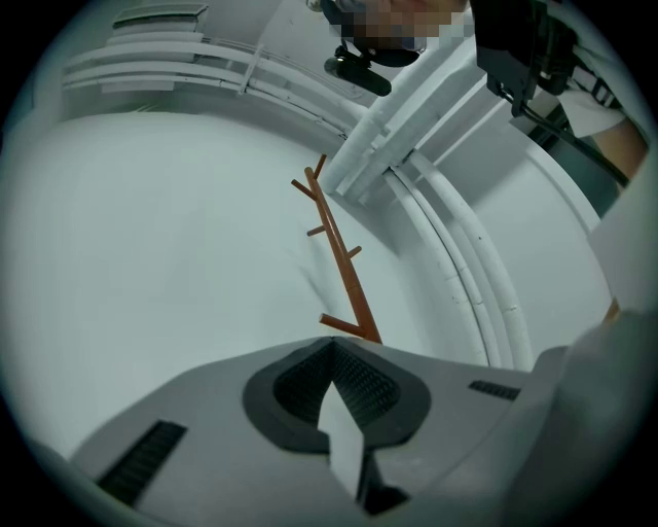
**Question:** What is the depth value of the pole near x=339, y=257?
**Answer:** 340 millimetres

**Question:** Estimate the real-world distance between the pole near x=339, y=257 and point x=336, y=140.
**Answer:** 1622 millimetres

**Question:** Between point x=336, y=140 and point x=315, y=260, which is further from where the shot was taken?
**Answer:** point x=336, y=140

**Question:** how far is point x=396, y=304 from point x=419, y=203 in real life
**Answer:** 541 millimetres

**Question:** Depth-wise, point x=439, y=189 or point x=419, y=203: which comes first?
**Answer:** point x=439, y=189

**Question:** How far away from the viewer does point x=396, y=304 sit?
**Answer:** 753 millimetres

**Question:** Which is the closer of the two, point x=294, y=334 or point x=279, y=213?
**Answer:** point x=294, y=334

